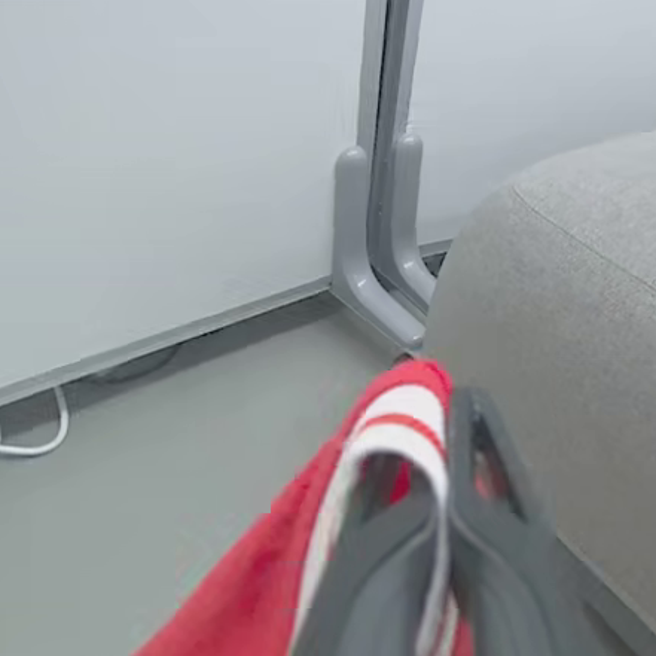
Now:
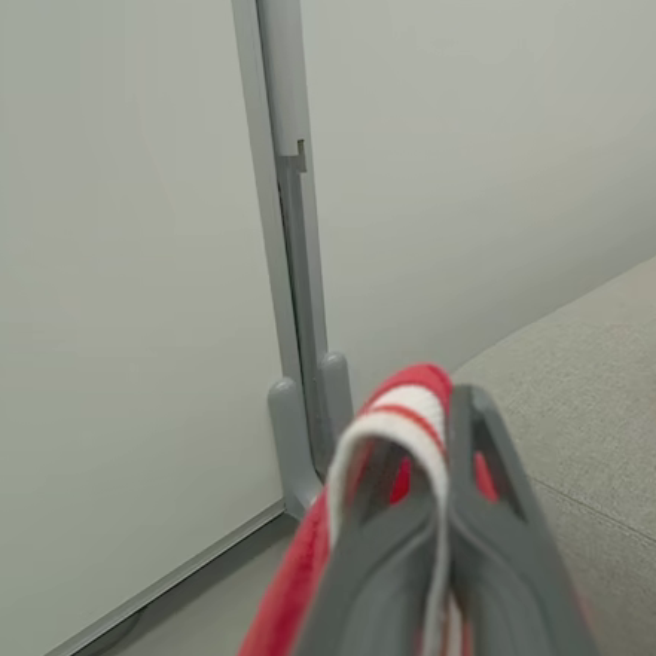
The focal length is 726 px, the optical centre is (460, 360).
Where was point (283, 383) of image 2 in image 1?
[354, 151]
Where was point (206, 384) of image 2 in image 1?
[278, 126]
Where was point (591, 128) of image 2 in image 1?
out of view
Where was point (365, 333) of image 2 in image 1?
[447, 123]
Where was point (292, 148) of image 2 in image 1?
out of view
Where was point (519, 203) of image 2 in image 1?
[638, 23]
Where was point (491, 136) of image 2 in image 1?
out of view
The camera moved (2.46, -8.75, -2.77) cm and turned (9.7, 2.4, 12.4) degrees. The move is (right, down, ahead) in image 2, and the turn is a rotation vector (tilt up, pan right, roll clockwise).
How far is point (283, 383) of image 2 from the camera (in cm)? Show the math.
In image 1: (354, 151)
Lens distortion: small
Corrected for the turn = (354, 151) rotated by (-9.7, -2.4, -12.4) degrees = (298, 307)
Shift in y = 307 - 383 = -76 px
Pixels from centre = 307 - 360 = -53 px
Depth = (focal length * move down - pixels from centre * move ahead) / shift = (726 * (-8.75) - (-53) * (-2.77)) / (-76) = (-6352.5 - 146.81) / (-76) = -6499.31 / (-76) = 85.5 cm
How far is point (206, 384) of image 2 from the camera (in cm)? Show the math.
In image 1: (278, 126)
Lens distortion: small
Corrected for the turn = (278, 126) rotated by (-9.7, -2.4, -12.4) degrees = (220, 299)
Shift in y = 299 - 384 = -85 px
Pixels from centre = 299 - 360 = -61 px
Depth = (focal length * move down - pixels from centre * move ahead) / shift = (726 * (-8.75) - (-61) * (-2.77)) / (-85) = (-6352.5 - 168.97) / (-85) = -6521.47 / (-85) = 76.7 cm
